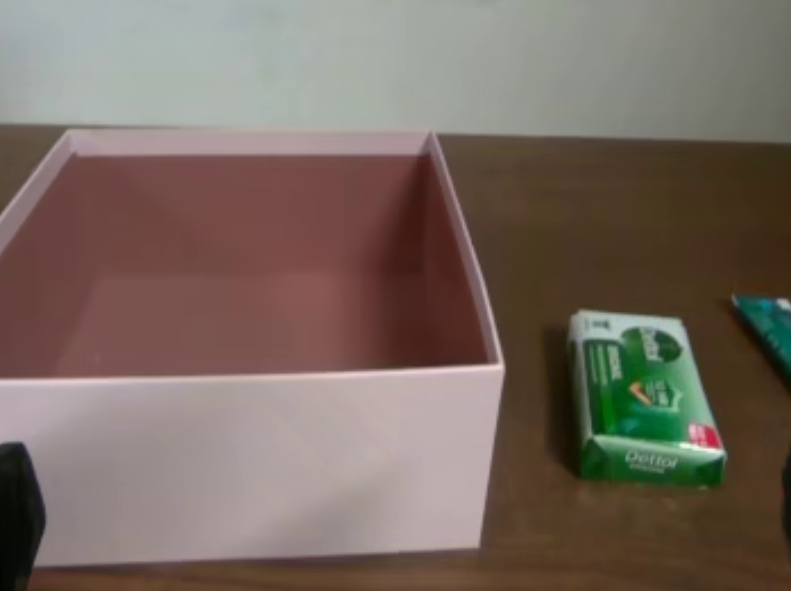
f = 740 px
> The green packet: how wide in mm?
around 55 millimeters
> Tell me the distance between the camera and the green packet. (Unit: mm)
around 303 millimeters
